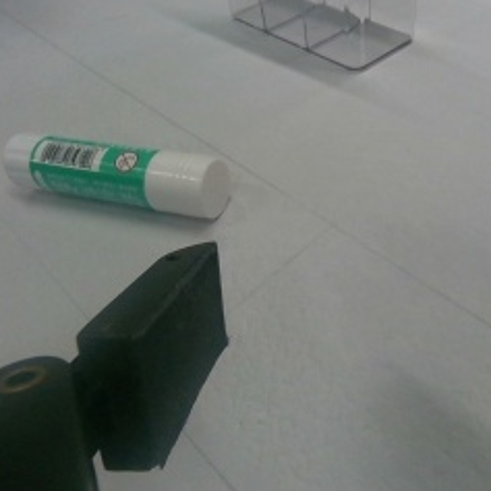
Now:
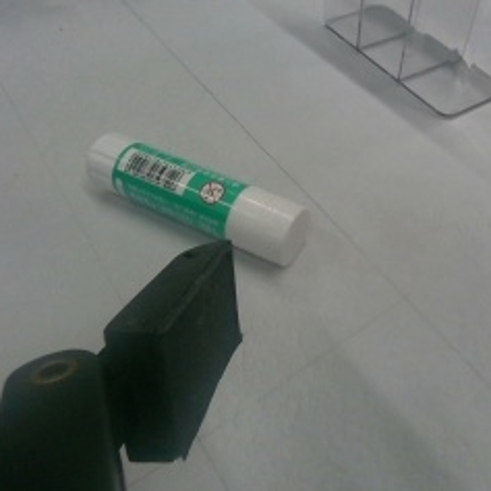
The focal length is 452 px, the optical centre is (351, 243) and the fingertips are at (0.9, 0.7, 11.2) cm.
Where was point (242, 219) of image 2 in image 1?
[158, 179]
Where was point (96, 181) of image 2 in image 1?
[17, 180]
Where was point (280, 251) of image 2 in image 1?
[201, 203]
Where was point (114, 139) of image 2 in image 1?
[27, 136]
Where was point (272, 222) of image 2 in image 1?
[186, 176]
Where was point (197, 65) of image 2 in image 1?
[112, 72]
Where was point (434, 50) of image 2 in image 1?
[336, 19]
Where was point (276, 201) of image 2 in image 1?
[187, 158]
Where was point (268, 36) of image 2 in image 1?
[180, 37]
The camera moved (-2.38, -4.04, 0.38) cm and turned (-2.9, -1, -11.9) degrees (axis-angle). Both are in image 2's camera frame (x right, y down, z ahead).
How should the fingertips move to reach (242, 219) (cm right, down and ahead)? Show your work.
In image 1: (158, 179)
Lens distortion: small
Without the rotation = (158, 179) rotated by (2.9, 1, 11.9) degrees = (185, 118)
Parallax in y = 118 − 219 = -101 px
Pixels from centre = 118 − 243 = -125 px
Depth = (focal length × move down − pixels from centre × move ahead) ÷ parallax = (452 × (-4.04) − (-125) × 0.38) ÷ (-101) = (-1826.08 − (-47.5)) ÷ (-101) = -1778.58 ÷ (-101) = 17.6 cm
Right of the camera = (x − centre x) × depth ÷ focal length = (242 − 351) × 17.6 ÷ 452 = -4.2 cm
Down from the camera = (y − centre y) × depth ÷ focal length = (219 − 243) × 17.6 ÷ 452 = -0.9 cm
Offset = (right, down, depth) − fingertips = (-4.2, -0.9, 17.6) − (0.9, 0.7, 11.2) = (-5.1, -1.6, 6.4) cm
Would closing now pinch that exact spot? no
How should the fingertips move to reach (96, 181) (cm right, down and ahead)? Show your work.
In image 1: (17, 180)
Lens distortion: small
Without the rotation = (17, 180) rotated by (2.9, 1, 11.9) degrees = (47, 91)
Parallax in y = 91 − 181 = -90 px
Pixels from centre = 91 − 243 = -152 px
Depth = (focal length × move down − pixels from centre × move ahead) ÷ parallax = (452 × (-4.04) − (-152) × 0.38) ÷ (-90) = (-1826.08 − (-57.76)) ÷ (-90) = -1768.32 ÷ (-90) = 19.6 cm
Right of the camera = (x − centre x) × depth ÷ focal length = (96 − 351) × 19.6 ÷ 452 = -11.1 cm
Down from the camera = (y − centre y) × depth ÷ focal length = (181 − 243) × 19.6 ÷ 452 = -2.7 cm
Offset = (right, down, depth) − fingertips = (-11.1, -2.7, 19.6) − (0.9, 0.7, 11.2) = (-12.0, -3.4, 8.4) cm
Would closing now pinch that exact spot? no
